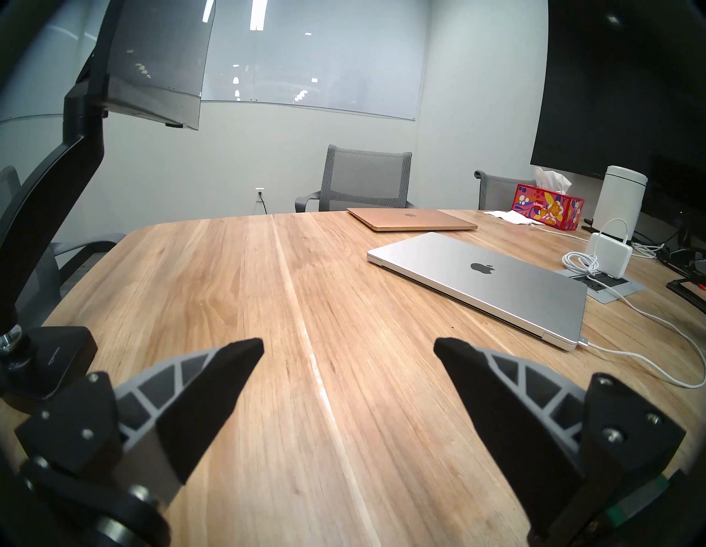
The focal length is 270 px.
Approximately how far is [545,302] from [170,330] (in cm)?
46.7

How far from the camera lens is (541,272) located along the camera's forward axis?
1.433ft

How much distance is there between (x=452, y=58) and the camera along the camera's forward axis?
1.888 metres

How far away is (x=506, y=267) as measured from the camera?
17.38 inches

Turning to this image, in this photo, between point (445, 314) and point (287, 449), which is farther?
point (445, 314)

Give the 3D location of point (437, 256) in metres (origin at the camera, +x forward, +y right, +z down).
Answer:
(0.457, 0.148, -0.030)

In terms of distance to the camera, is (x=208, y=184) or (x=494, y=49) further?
(x=208, y=184)

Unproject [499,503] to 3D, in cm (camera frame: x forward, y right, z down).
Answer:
(13.8, 9.3, 14.4)

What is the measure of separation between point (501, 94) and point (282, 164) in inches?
66.64

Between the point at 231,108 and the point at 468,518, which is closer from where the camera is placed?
the point at 468,518

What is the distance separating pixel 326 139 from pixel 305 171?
0.327m

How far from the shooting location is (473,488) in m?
0.149

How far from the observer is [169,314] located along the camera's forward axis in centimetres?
29.0

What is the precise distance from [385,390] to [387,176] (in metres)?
1.330

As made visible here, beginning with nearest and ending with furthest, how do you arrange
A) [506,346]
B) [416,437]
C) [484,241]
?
[416,437], [506,346], [484,241]

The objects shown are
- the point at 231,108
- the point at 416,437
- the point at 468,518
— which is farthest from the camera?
the point at 231,108

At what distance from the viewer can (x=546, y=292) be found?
1.214ft

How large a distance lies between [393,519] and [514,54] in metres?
2.200

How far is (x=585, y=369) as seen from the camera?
0.811ft

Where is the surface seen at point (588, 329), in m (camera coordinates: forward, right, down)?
(0.318, 0.322, 0.075)

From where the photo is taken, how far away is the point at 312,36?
183.7 cm

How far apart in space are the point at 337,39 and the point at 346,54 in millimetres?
135

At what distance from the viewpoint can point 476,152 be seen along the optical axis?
6.067 ft
